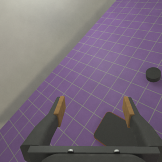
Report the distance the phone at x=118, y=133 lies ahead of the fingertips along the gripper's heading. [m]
0.086 m.
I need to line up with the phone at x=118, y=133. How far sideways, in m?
0.058 m right.
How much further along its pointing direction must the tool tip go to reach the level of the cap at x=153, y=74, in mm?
188 mm.
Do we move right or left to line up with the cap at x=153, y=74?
Right.
